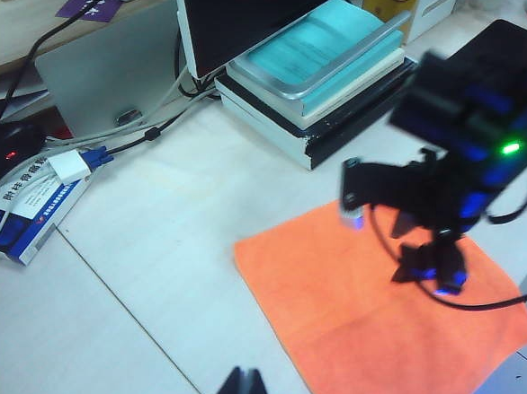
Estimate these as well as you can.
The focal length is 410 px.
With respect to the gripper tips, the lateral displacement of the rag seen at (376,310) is 0.118 metres to the right.
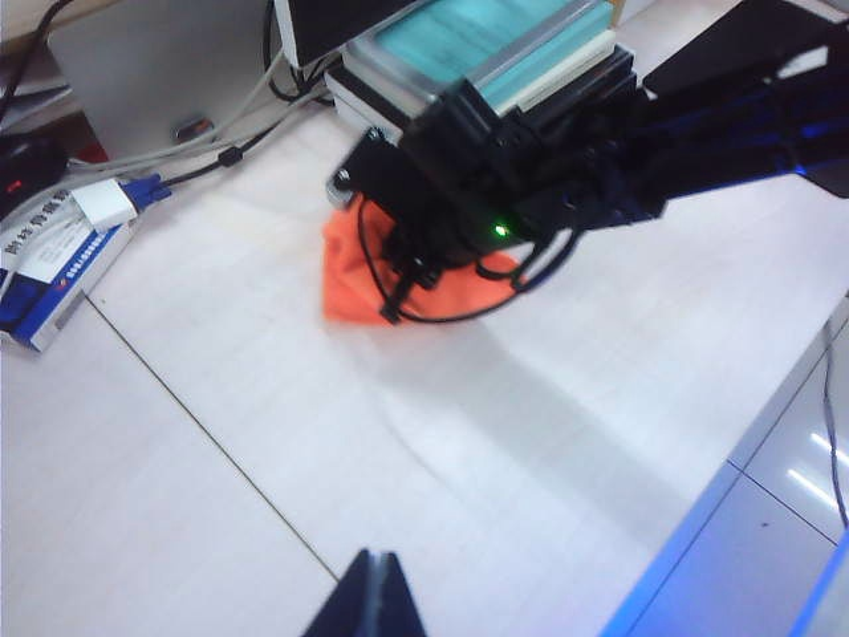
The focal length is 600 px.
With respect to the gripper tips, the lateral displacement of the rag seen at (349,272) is 0.067 metres to the left.
